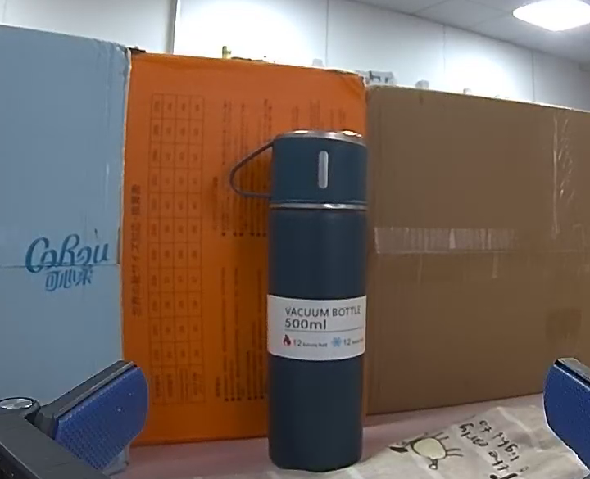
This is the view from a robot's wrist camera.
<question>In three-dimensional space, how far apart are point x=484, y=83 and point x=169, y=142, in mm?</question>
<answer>4975 mm</answer>
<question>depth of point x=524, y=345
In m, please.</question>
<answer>0.536 m</answer>
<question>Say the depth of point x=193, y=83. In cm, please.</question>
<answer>43.0 cm</answer>
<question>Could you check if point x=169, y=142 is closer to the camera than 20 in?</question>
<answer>yes</answer>
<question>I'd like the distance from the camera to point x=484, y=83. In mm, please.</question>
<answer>4926 mm</answer>
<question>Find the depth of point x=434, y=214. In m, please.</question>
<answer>0.499 m</answer>
